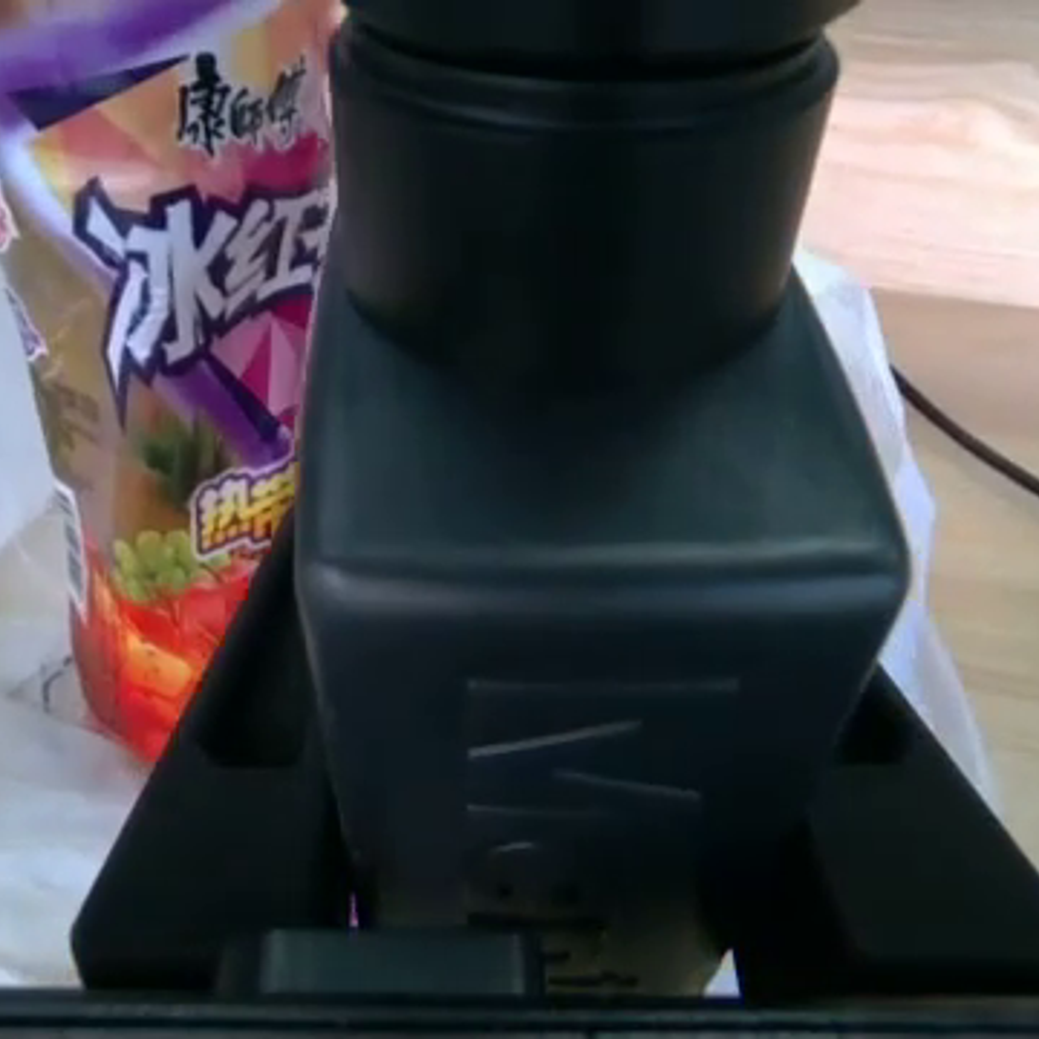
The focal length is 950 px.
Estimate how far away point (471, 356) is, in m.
0.063
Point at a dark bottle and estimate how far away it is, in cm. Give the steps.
Location: (607, 564)
Endpoints: (301, 497), (890, 497)
Size in pixels = 890 - 301 = 589 px
Actual size ≈ 3.7 cm
Distance from the camera = focal length * actual size / size in pixels = 950 * 3.7 / 589 = 6.0 cm
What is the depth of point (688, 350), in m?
0.062
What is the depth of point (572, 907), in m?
0.080
